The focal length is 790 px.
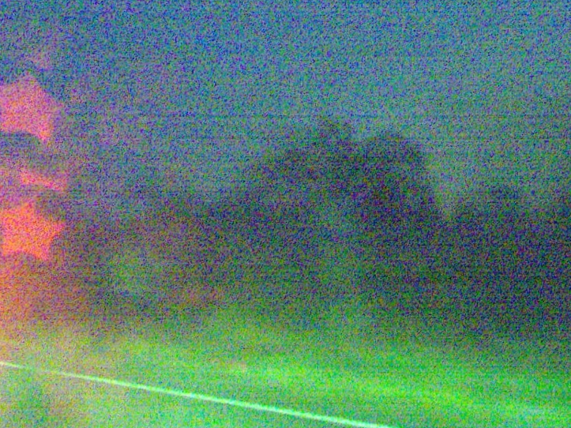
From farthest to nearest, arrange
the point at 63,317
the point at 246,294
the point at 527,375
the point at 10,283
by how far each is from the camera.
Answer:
the point at 10,283
the point at 63,317
the point at 246,294
the point at 527,375

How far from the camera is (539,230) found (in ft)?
34.8

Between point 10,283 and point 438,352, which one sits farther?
point 10,283

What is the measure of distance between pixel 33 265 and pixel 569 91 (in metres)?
14.6

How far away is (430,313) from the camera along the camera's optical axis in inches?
449

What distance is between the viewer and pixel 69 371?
39.6ft

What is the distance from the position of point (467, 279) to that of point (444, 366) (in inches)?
58.7

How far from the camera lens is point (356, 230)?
12680 mm

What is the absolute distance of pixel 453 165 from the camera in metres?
12.4

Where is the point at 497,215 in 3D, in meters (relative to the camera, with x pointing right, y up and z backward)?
(3.29, -0.01, -11.93)

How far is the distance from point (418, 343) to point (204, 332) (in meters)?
5.24

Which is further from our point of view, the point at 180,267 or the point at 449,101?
the point at 180,267

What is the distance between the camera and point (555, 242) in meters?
10.8

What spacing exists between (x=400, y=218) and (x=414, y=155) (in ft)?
3.49

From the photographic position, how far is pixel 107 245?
58.7ft

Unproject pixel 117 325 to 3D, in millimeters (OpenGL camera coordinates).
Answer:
(-3631, -2411, -17892)

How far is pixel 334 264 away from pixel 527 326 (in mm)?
3764

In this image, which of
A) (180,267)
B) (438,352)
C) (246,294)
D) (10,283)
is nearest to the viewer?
(438,352)

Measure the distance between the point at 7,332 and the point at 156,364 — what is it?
8371 mm

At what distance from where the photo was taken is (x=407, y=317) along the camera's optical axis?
1165cm

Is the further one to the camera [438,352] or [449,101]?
[449,101]

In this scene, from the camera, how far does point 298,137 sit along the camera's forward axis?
1527 centimetres

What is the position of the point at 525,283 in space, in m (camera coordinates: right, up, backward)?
(3.33, -0.93, -10.59)
